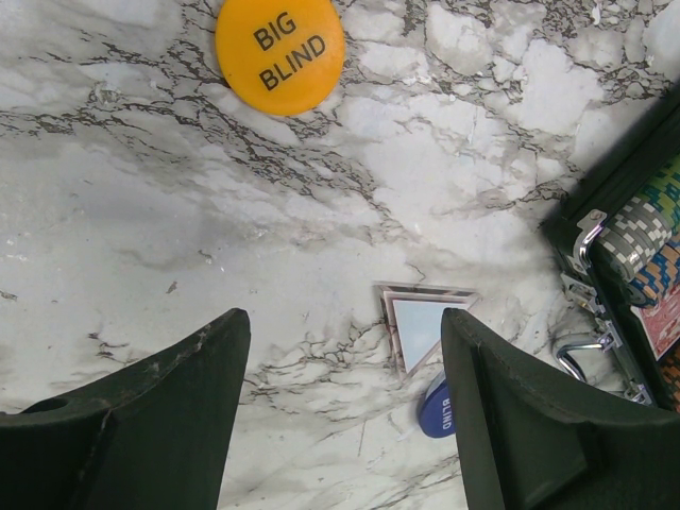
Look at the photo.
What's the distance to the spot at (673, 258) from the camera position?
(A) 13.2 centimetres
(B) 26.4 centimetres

(B)

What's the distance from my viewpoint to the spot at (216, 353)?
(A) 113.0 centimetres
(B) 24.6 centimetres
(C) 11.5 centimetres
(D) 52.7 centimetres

(C)

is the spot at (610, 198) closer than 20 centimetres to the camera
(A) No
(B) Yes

(A)

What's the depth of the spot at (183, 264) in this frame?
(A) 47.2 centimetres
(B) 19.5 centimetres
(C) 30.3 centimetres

(B)

